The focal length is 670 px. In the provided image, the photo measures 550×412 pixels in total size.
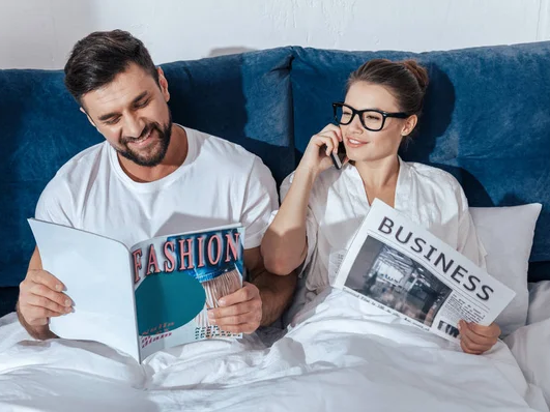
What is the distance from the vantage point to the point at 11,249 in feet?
5.76

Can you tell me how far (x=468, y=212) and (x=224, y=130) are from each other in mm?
687

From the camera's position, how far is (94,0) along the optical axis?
1.92 metres

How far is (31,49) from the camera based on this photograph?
76.9 inches

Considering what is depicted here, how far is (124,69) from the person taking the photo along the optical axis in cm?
151

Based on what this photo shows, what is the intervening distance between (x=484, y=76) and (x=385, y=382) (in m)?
0.92

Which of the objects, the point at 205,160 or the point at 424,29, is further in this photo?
the point at 424,29

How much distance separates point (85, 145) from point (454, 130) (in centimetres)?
100

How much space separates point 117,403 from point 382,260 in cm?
63

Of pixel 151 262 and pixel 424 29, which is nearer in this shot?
pixel 151 262

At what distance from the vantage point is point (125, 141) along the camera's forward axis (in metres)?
1.56

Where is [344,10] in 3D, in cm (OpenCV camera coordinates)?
(21, -60, 204)

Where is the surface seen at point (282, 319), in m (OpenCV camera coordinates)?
(0.02, 0.31, 1.80)

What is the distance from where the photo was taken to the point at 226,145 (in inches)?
67.6

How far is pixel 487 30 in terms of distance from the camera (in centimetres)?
214

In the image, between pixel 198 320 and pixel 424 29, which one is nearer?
pixel 198 320

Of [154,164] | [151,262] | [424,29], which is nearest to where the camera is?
[151,262]

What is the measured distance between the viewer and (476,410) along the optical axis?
1319mm

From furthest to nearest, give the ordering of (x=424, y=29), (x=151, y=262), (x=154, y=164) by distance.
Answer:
1. (x=424, y=29)
2. (x=154, y=164)
3. (x=151, y=262)

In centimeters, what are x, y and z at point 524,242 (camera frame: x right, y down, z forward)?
(68, 10, 183)

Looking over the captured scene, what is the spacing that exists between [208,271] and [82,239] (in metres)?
0.27

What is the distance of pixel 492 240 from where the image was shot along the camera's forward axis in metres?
1.82

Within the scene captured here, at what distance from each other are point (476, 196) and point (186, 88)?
860 mm
